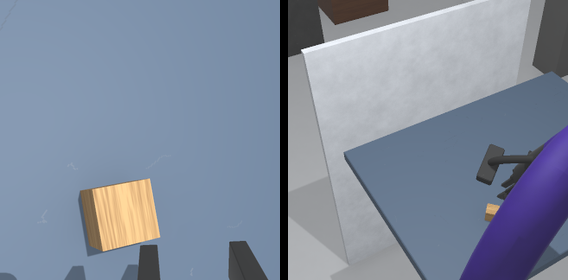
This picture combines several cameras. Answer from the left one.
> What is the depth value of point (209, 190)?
23.8 cm.
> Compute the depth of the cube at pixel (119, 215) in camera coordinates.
19.3 cm.
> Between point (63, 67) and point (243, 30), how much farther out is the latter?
3.8 cm.
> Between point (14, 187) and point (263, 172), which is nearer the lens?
Point (14, 187).
